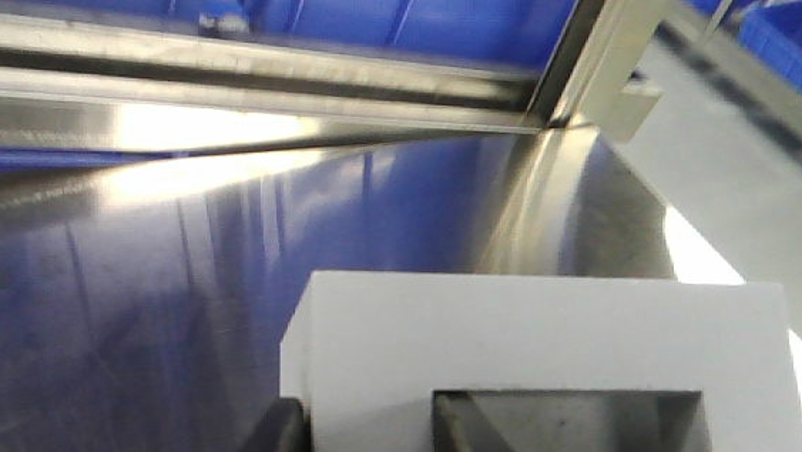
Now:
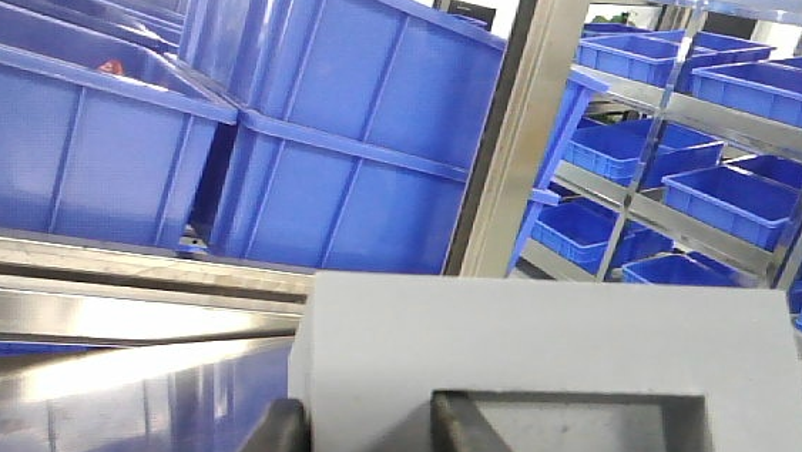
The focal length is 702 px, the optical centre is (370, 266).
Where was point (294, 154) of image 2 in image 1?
out of view
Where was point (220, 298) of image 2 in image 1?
[258, 94]
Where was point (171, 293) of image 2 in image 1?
[193, 86]
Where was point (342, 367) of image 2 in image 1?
moved
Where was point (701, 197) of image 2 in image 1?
out of view
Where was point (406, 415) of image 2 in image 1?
moved
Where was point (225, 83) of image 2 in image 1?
out of view
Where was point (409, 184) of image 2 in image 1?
out of view
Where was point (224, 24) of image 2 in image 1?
out of view
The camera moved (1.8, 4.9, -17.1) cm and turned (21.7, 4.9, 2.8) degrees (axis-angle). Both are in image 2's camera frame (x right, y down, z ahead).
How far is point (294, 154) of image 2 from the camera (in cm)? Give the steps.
In image 1: out of view, so can't triangulate
Depth by eye ~ 76.6 cm
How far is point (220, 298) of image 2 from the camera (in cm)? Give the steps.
In image 1: (258, 94)
Lens distortion: small
Corrected for the turn = (258, 94) rotated by (-21.7, -4.9, -2.8) degrees = (196, 370)
Parallax in y = 370 - 298 = 72 px
Pixels from centre = 370 - 266 = 104 px
Depth = (focal length * move down - pixels from centre * move ahead) / parallax = (702 * 4.9 - 104 * (-17.1)) / 72 = (3439.8 - (-1778.4)) / 72 = 5218.2 / 72 = 72.5 cm
